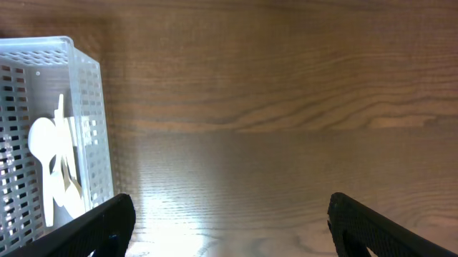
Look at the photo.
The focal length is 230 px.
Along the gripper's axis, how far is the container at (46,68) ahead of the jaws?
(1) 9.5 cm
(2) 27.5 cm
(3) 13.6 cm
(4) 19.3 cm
2
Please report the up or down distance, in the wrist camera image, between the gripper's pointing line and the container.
Up by 0.8 cm
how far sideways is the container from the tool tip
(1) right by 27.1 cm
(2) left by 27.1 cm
2
